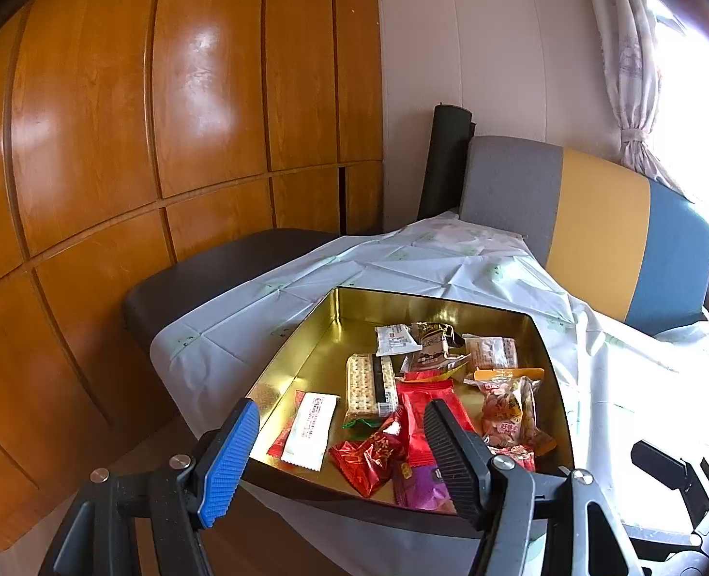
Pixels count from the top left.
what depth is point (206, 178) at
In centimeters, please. It's roughly 72.1cm from the lens.
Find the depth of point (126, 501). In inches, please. Around 1.8in.
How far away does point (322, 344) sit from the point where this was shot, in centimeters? The camera is 37.3cm from point (322, 344).
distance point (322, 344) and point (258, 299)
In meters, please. The distance is about 0.170m.
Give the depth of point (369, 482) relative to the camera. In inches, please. Estimated at 7.6in.
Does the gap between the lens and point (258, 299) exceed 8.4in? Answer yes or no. Yes
